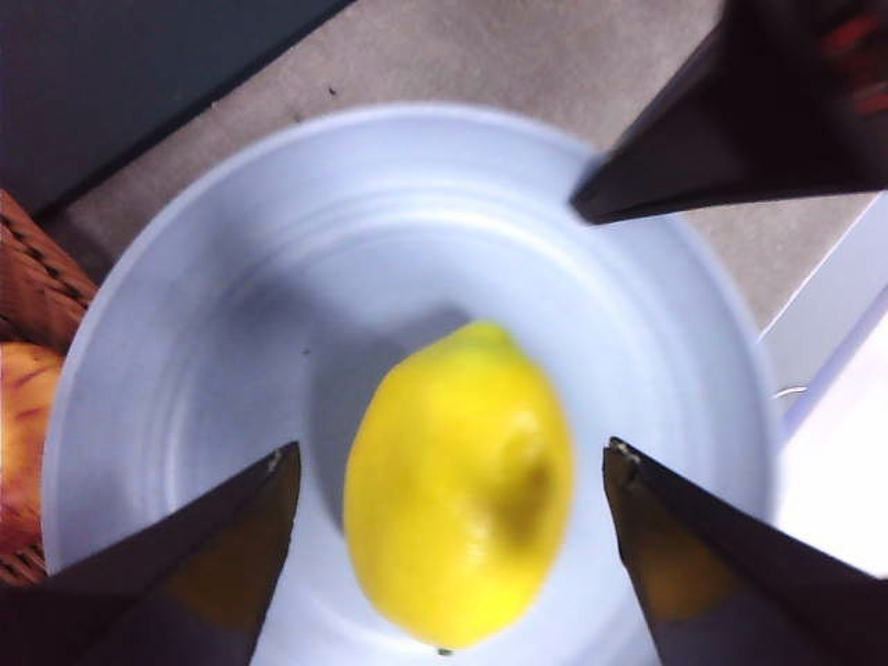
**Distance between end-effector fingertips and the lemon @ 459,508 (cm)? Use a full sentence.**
The straight-line distance between the gripper tips and the lemon @ 459,508 is 2.4 cm.

